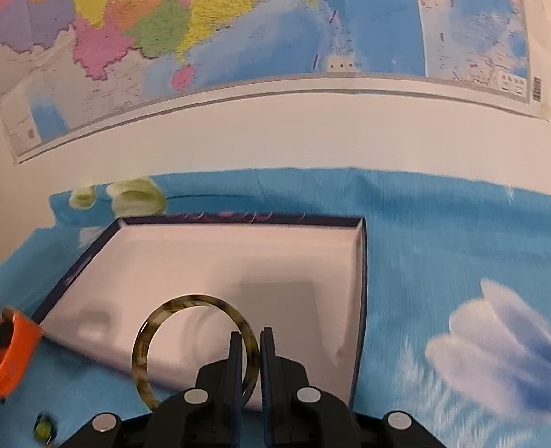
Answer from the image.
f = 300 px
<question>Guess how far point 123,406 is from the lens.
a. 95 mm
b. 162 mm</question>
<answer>b.</answer>
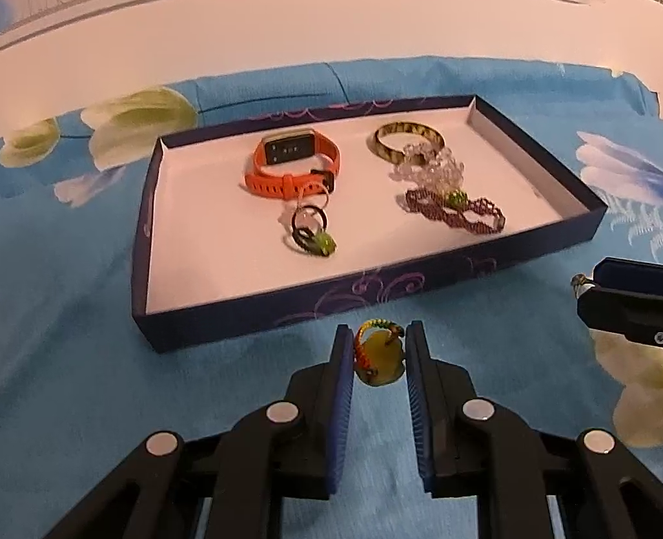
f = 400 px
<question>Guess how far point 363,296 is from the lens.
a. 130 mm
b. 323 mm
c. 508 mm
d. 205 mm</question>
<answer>d.</answer>
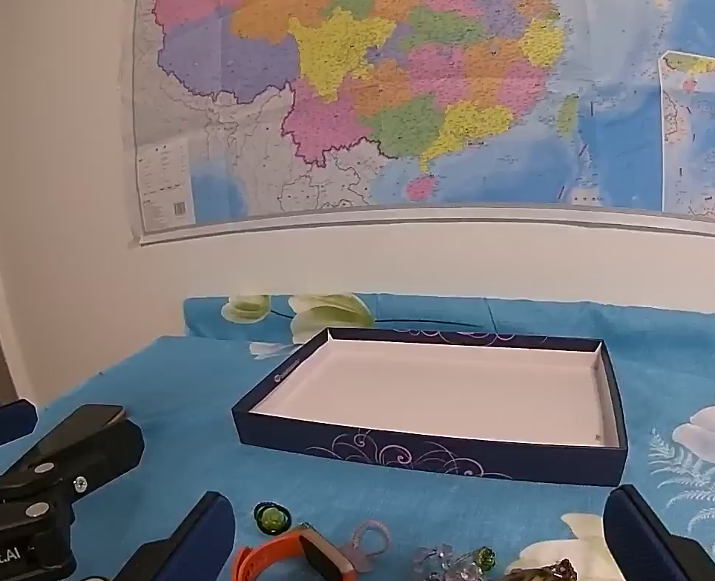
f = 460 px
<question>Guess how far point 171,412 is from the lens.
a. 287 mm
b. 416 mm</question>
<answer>b.</answer>
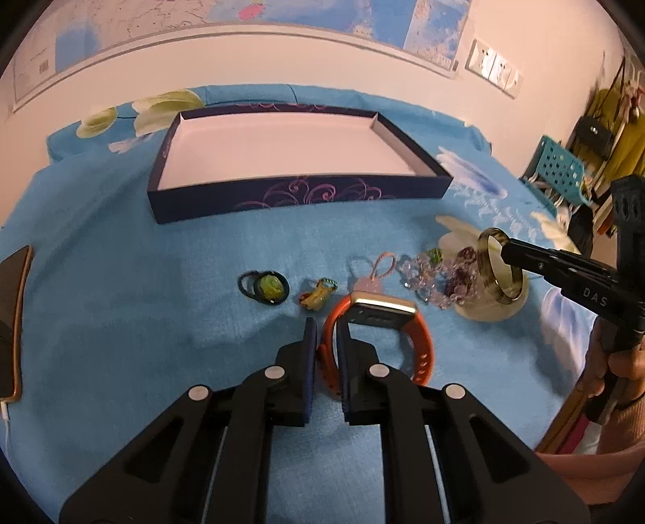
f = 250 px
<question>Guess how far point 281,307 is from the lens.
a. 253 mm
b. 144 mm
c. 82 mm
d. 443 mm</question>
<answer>b.</answer>
